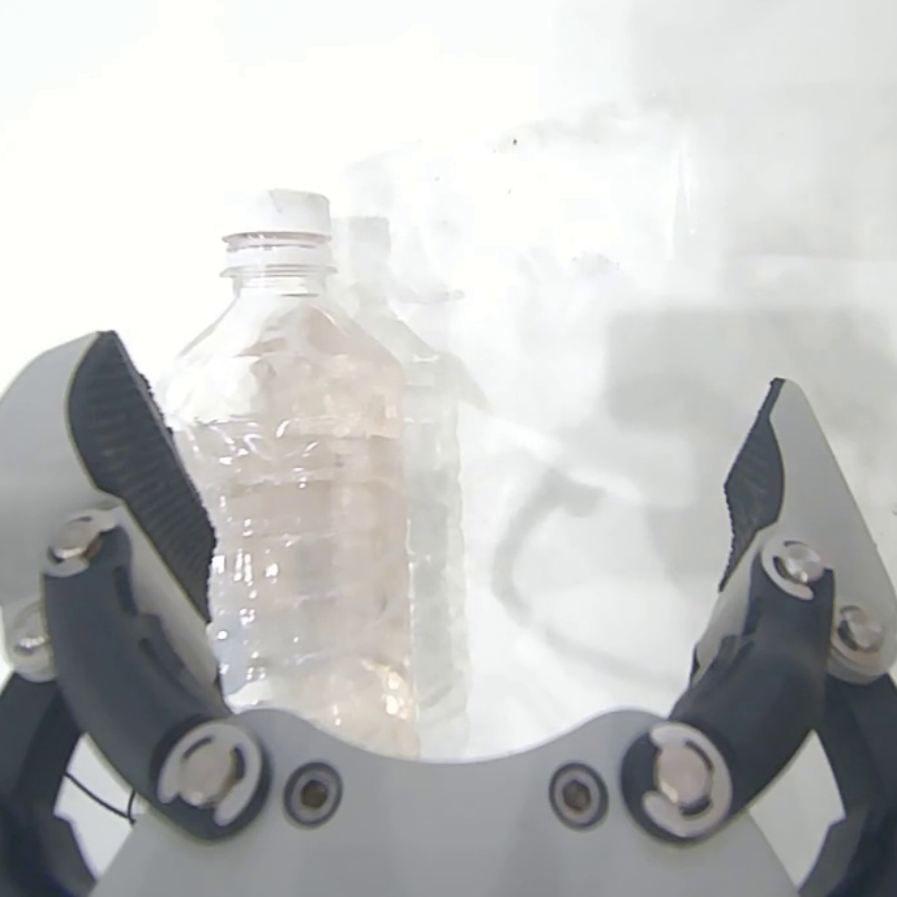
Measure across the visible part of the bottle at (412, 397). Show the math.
True size ≈ 16.3 cm
Opposite edges: (381, 218), (466, 703)
Size in pixels = √((466 − 381)² + (703 − 218)²) = 492 px
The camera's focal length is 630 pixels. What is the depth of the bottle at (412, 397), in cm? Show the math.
Depth = focal length × true size ÷ size in pixels = 630 × 16.3 ÷ 492 = 20.9 cm
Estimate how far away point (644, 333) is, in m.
0.179
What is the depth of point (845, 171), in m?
0.160
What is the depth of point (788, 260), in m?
0.166
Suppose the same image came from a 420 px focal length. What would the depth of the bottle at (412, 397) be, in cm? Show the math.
Depth = focal length × true size ÷ size in pixels = 420 × 16.3 ÷ 492 = 13.9 cm
